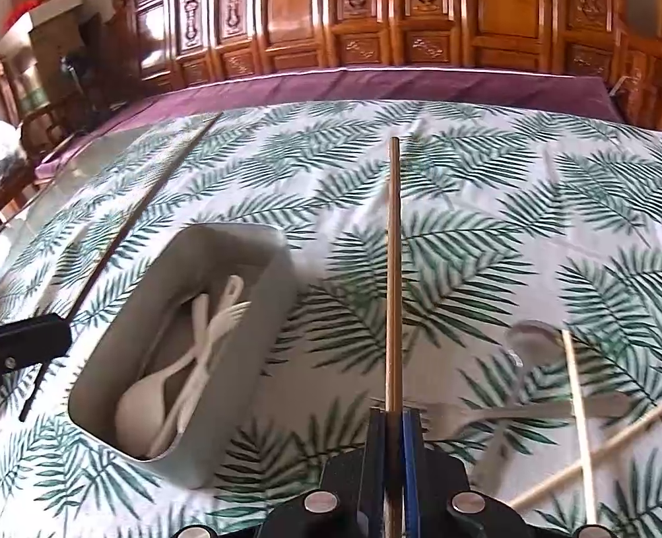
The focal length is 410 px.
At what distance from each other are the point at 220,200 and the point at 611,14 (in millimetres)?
1150

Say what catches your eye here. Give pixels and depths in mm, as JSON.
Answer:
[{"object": "purple cushion", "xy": [395, 88], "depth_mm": 974}, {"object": "metal spoon", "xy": [532, 339], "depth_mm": 266}, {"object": "leaf-print tablecloth", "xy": [659, 274], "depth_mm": 281}, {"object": "carved wooden bench", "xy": [501, 10], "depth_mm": 935}, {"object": "bin", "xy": [237, 404], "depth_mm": 267}]

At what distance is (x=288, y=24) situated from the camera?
4.035 feet

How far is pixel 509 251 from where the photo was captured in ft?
1.098

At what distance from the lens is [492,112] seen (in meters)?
0.547

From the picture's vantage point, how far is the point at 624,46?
761 millimetres

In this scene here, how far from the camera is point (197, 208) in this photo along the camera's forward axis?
0.494m

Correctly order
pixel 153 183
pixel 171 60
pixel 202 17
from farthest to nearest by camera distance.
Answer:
pixel 171 60 → pixel 202 17 → pixel 153 183

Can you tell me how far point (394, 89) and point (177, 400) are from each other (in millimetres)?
929

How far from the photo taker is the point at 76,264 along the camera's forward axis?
484mm

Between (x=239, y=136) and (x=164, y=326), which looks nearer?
(x=164, y=326)

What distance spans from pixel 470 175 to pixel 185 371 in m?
0.351

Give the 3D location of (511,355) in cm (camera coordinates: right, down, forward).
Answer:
(12.6, 5.9, 26.1)

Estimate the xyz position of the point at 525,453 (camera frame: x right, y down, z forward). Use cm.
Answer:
(11.7, 11.1, 20.8)

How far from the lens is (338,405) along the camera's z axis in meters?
0.263

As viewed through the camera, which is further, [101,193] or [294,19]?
[294,19]

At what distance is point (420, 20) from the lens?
105.8 centimetres

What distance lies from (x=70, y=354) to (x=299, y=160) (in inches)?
14.27
